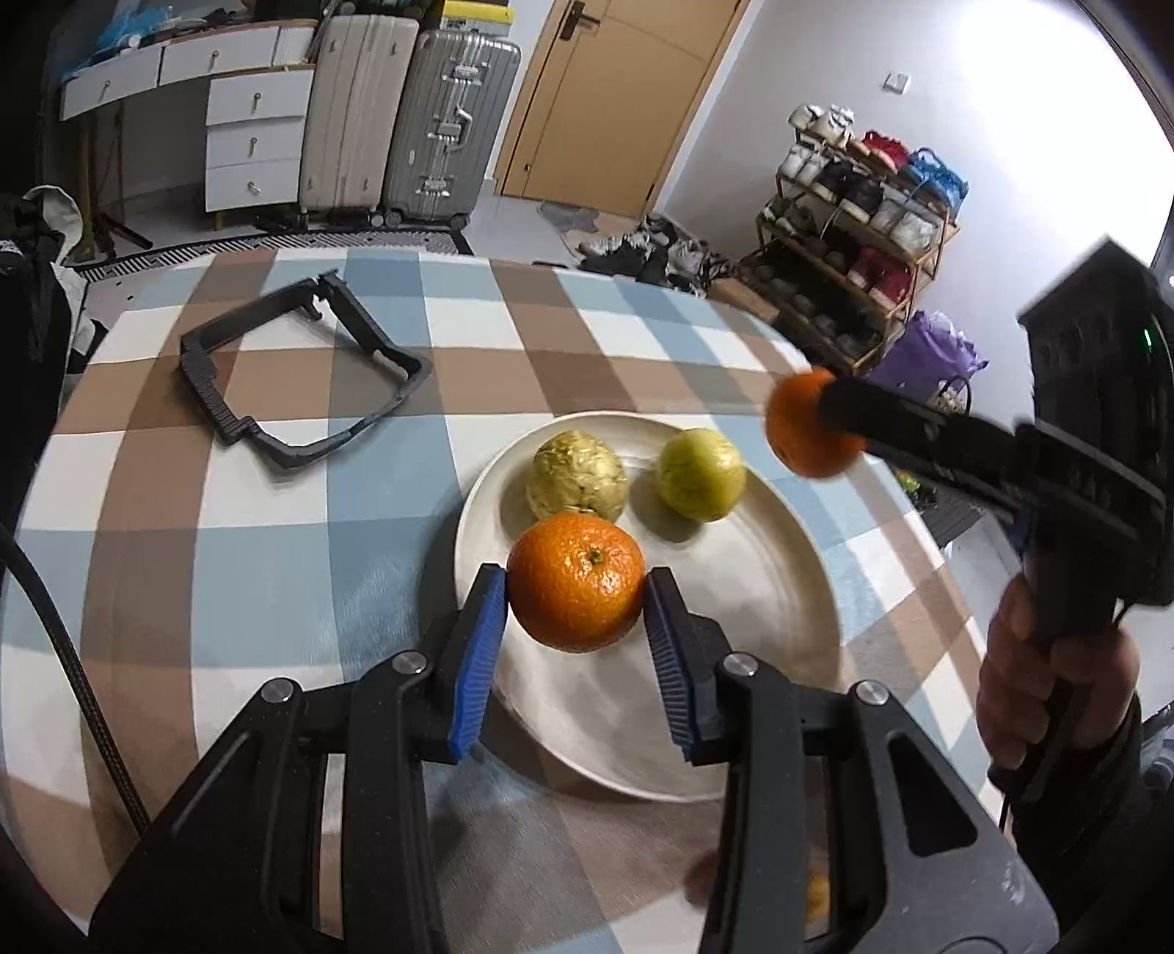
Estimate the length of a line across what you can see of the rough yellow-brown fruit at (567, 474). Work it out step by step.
Actual span ≈ 4.3 cm
Opposite edges: (527, 473), (627, 476)
Span in the image = sqrt((627 - 527)^2 + (476 - 473)^2) = 100 px
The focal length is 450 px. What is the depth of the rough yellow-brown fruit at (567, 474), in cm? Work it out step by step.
Depth = focal length * actual span / span in the image = 450 * 4.3 / 100 = 19.4 cm
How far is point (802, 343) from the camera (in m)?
1.514
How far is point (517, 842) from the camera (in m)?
0.120
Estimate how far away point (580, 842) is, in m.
0.125
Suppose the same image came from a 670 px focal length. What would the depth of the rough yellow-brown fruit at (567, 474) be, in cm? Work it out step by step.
Depth = focal length * actual span / span in the image = 670 * 4.3 / 100 = 28.8 cm
